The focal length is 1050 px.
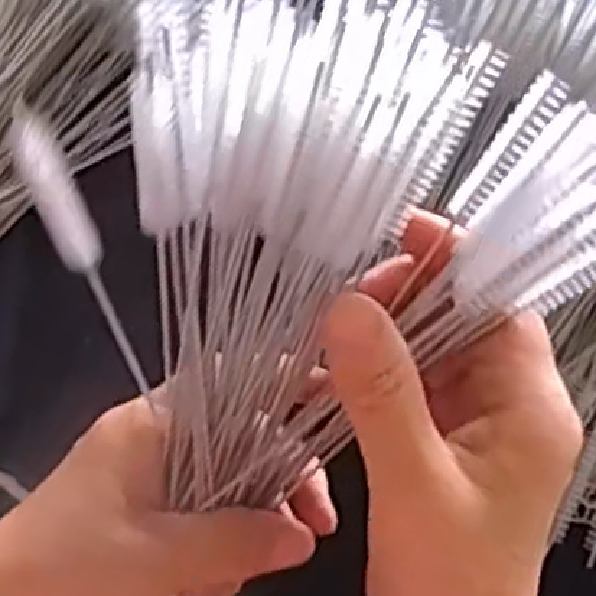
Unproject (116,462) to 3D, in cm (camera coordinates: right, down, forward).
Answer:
(-5.9, 5.3, 34.4)

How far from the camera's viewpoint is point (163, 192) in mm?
258

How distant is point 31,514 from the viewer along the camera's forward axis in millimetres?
343

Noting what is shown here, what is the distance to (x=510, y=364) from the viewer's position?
0.985 ft

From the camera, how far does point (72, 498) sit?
34.0cm

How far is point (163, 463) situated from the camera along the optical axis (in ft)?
1.134

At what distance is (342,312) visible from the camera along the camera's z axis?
286mm

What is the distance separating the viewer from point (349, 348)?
28.6 cm

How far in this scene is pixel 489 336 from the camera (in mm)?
308

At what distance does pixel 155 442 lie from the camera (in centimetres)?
34.5
